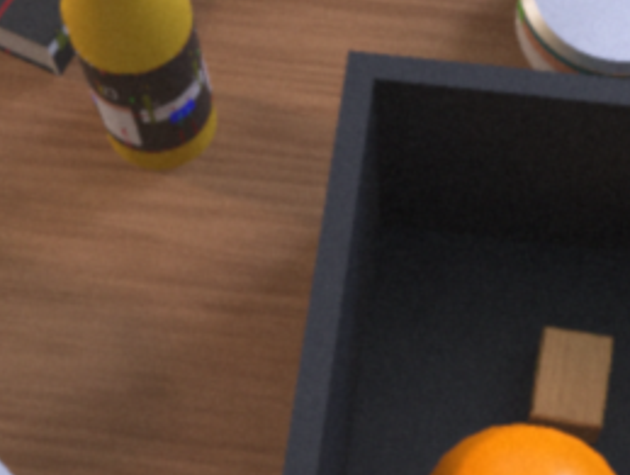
Input: does the spot at 414,347 sit further than 9 inches away from the lens
Output: Yes.
Input: Can you tell how far the spot at 538,330 is from the camera, in inches?
Output: 22.7
Input: Roughly how far is the spot at 575,191 from the spot at 414,347 in the actual scene, in inches?
Output: 3.5
Input: Camera distance of the spot at 499,395, in inches?
Output: 22.2
Input: What's the depth of the spot at 538,135 in this frame, in inches?
Output: 20.1
Input: Please give distance of the spot at 470,422 from the spot at 499,395. (Unit: inches)
Output: 0.6
Input: For this image, determine the depth of the spot at 249,337. (Unit: inches)
Output: 23.0
Input: Report the depth value at the spot at 575,191. (Unit: inches)
Output: 21.5
